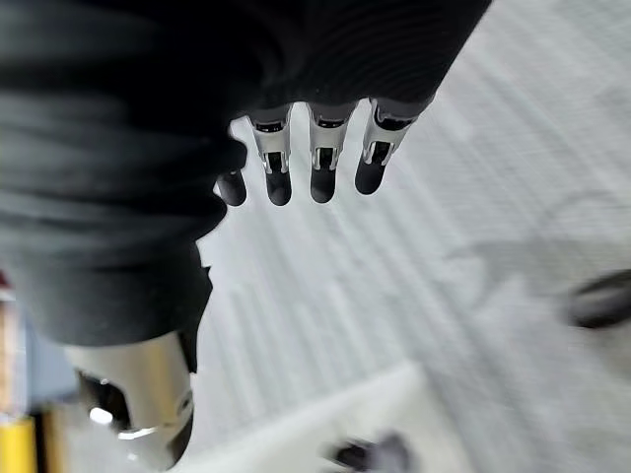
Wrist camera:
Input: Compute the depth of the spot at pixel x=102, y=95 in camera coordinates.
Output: 36 millimeters
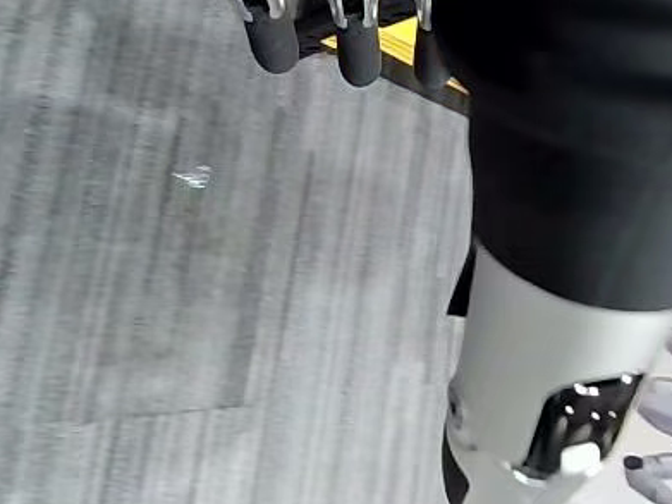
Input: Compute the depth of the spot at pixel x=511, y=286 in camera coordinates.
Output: 78 millimeters
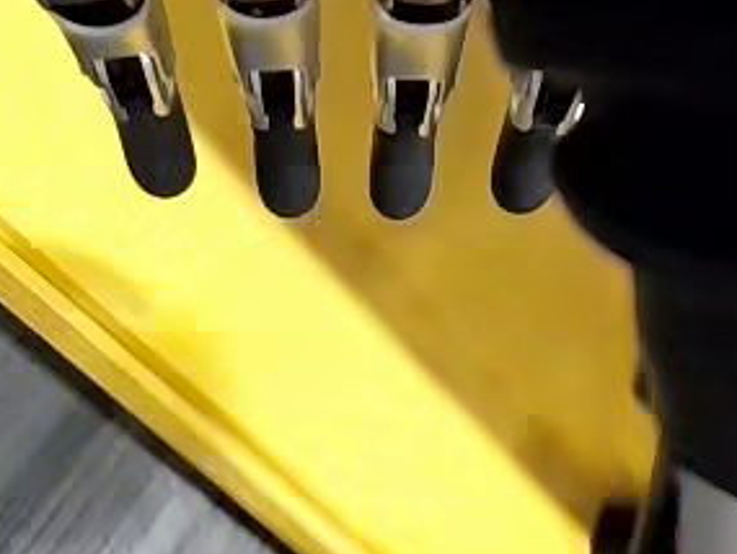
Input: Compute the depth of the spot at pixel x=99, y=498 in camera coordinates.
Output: 538 millimeters
